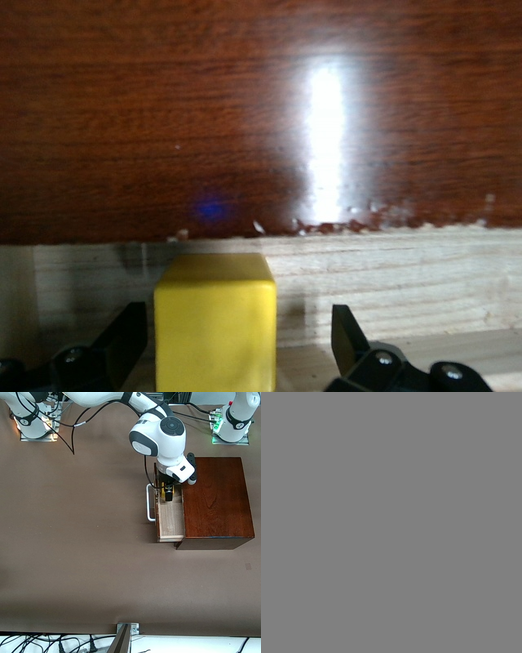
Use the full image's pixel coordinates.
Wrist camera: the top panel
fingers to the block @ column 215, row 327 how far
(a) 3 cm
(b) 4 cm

(b)

